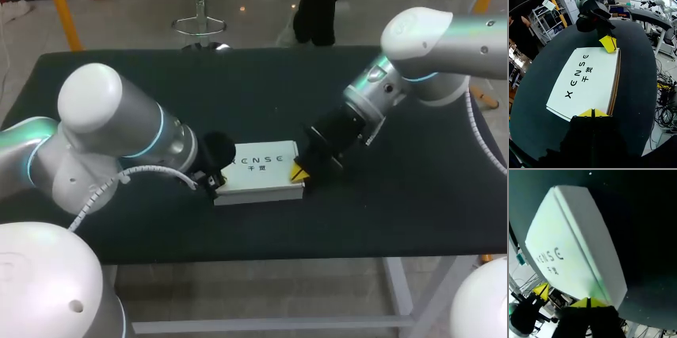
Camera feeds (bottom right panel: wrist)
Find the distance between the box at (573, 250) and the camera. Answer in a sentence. The camera is separated from the box at (573, 250) by 8.0 cm.
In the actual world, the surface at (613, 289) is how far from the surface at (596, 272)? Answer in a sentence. Between the surface at (613, 289) and the surface at (596, 272), the distance is 3.3 cm.
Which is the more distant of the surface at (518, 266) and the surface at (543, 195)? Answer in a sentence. In this photo, of the surface at (518, 266) and the surface at (543, 195), the more distant one is the surface at (518, 266).
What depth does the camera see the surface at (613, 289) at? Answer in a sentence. Along the camera's viewing axis, the surface at (613, 289) is 9.3 cm out.
